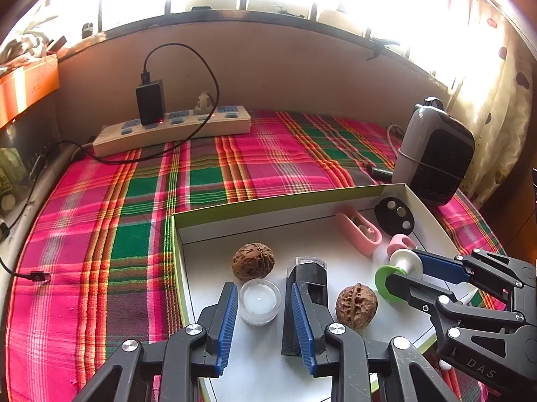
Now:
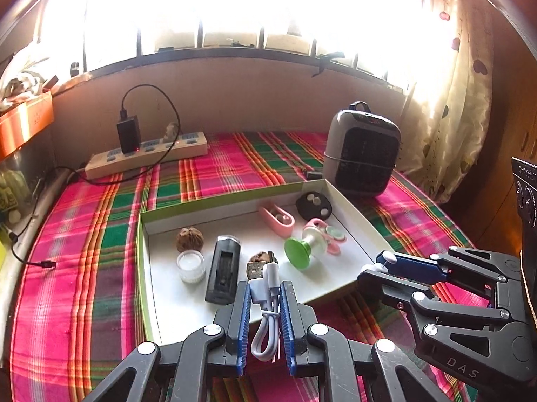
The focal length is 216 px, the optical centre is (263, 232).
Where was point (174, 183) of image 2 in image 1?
[212, 166]
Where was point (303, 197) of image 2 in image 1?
[382, 204]
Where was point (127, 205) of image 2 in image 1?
[148, 193]
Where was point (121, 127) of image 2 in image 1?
[141, 93]
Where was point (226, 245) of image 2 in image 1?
[311, 274]
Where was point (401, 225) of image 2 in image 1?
[462, 242]
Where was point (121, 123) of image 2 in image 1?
[141, 87]
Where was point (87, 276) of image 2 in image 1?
[93, 301]
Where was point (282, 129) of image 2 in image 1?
[329, 113]
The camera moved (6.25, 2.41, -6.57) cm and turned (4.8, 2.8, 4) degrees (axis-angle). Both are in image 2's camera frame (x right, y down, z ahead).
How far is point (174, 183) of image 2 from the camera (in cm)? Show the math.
Match in image 1: (212, 166)
Lens distortion: too large to triangulate
Estimated depth ~ 31.2 cm
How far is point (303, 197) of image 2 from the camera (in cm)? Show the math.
Match in image 1: (382, 204)
Lens distortion: too large to triangulate
Estimated depth ~ 27.4 cm
